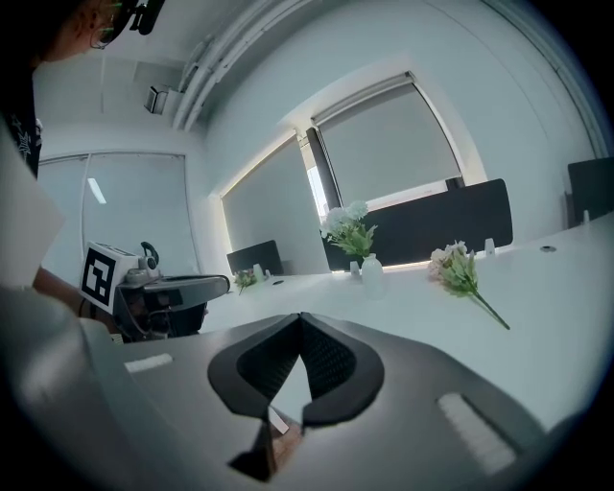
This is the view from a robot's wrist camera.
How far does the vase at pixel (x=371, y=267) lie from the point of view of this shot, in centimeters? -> 37.3cm
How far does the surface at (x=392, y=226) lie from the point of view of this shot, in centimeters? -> 49.9cm
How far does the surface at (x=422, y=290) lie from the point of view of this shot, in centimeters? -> 32.4cm
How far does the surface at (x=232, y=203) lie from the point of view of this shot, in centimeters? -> 146.6cm
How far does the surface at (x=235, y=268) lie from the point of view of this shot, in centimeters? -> 130.2cm
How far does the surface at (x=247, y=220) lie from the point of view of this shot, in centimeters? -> 134.2cm
